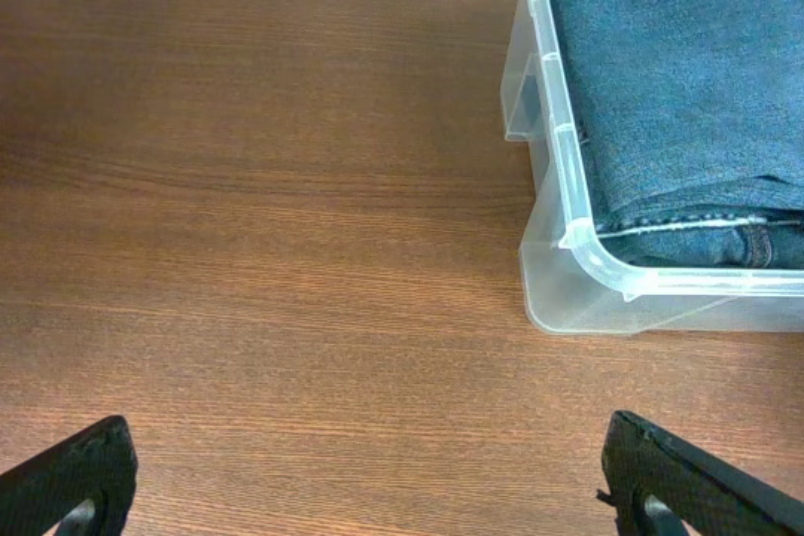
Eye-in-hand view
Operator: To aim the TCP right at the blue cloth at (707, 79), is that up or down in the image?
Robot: Up.
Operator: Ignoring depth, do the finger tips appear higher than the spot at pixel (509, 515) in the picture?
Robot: Yes.
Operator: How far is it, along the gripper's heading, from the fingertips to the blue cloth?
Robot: Around 8.8 inches.
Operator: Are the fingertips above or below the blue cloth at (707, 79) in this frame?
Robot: Below.
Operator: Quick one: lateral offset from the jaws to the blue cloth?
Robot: Right 7.5 inches.
